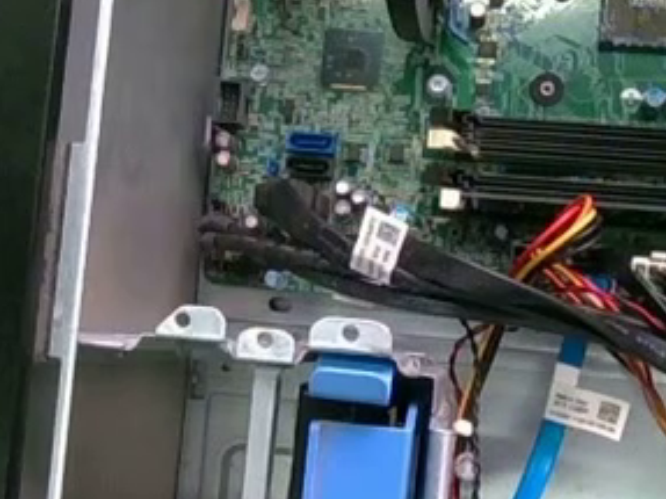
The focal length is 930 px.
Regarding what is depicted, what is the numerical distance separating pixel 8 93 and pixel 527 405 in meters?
0.216

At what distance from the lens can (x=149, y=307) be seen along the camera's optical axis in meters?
0.295

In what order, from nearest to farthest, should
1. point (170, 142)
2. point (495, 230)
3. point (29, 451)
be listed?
point (29, 451), point (170, 142), point (495, 230)

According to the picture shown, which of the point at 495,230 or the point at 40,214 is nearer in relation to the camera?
the point at 40,214

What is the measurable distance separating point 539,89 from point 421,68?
4.3 cm

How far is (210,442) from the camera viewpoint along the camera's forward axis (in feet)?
1.140

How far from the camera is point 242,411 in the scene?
0.347 metres

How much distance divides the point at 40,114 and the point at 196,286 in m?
0.163

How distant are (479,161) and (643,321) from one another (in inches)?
3.41

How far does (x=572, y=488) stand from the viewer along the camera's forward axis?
0.330 metres

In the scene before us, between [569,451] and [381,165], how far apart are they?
0.409 feet

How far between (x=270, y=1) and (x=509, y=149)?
106 millimetres

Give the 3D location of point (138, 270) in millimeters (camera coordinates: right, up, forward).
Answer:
(-59, -7, 281)

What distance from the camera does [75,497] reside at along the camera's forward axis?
0.813ft

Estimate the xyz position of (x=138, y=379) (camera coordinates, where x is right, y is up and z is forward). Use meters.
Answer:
(-0.062, -0.042, 0.295)

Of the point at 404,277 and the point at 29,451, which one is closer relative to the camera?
the point at 29,451

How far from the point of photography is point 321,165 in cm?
33.4

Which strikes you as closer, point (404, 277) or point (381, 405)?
point (381, 405)

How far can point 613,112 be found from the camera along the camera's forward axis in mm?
326

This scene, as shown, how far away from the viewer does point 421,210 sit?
33.2 cm

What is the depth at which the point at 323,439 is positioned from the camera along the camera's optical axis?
0.619ft

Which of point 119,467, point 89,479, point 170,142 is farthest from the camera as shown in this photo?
point 170,142

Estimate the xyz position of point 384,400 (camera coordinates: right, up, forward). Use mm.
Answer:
(10, -31, 187)
